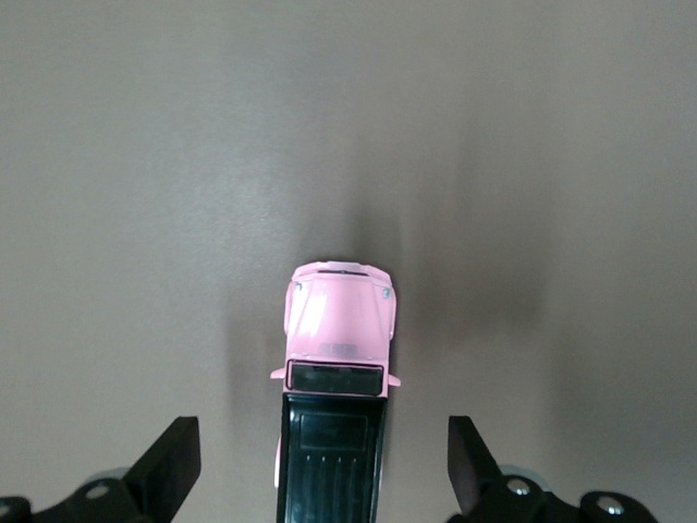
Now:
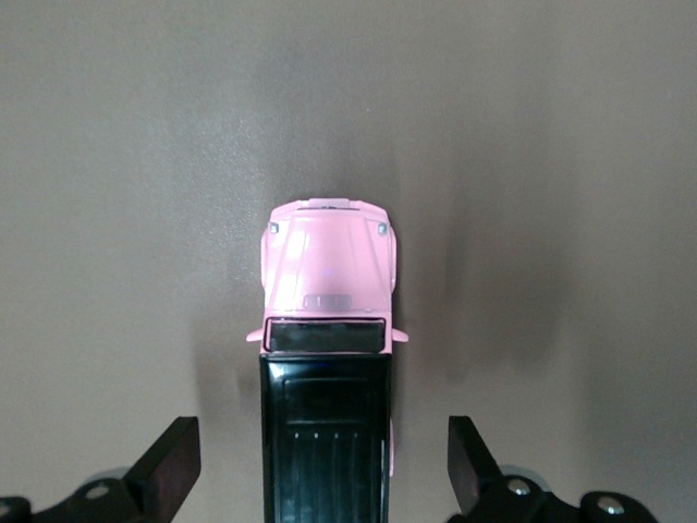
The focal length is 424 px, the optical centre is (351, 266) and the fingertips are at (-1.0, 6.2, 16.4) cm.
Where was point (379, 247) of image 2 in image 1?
[382, 308]
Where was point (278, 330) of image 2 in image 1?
[296, 371]
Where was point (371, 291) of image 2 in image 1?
[373, 343]
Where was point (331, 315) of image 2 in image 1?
[340, 360]
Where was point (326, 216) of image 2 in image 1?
[340, 280]
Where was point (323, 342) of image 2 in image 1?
[333, 384]
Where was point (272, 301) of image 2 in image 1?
[293, 345]
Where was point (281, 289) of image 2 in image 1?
[301, 336]
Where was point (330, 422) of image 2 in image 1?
[335, 449]
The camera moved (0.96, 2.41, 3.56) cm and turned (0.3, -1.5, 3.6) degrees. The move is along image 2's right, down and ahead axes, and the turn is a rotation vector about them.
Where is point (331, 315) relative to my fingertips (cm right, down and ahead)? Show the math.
In image 1: (340, 360)
Lens distortion: small
With the camera's turn undone = (340, 360) rotated by (-0.3, 1.5, -3.6) degrees = (357, 362)
Shift in y = 362 - 315 = 47 px
Pixels from centre = 362 - 266 = 96 px
Depth = (focal length · move down - pixels from centre · move ahead) / shift = (424 · 2.41 - 96 · 3.56) / 47 = (1021.84 - 341.76) / 47 = 680.08 / 47 = 14.5 cm
Right of the camera = (x - centre x) · depth / focal length = (331 - 351) · 14.5 / 424 = -0.7 cm
Down from the camera = (y - centre y) · depth / focal length = (315 - 266) · 14.5 / 424 = 1.7 cm
Offset = (right, down, depth) - fingertips = (-0.7, 1.7, 14.5) - (-1.0, 6.2, 16.4) = (0.3, -4.5, -1.9) cm
Between the fingers? no
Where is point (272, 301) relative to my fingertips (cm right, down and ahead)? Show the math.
In image 1: (293, 345)
Lens distortion: small
With the camera's turn undone = (293, 345) rotated by (-0.3, 1.5, -3.6) degrees = (309, 350)
Shift in y = 350 - 301 = 49 px
Pixels from centre = 350 - 266 = 84 px
Depth = (focal length · move down - pixels from centre · move ahead) / shift = (424 · 2.41 - 84 · 3.56) / 49 = (1021.84 - 299.04) / 49 = 722.8 / 49 = 14.8 cm
Right of the camera = (x - centre x) · depth / focal length = (272 - 351) · 14.8 / 424 = -2.8 cm
Down from the camera = (y - centre y) · depth / focal length = (301 - 266) · 14.8 / 424 = 1.2 cm
Offset = (right, down, depth) - fingertips = (-2.8, 1.2, 14.8) - (-1.0, 6.2, 16.4) = (-1.8, -5.0, -1.6) cm
Between the fingers? no
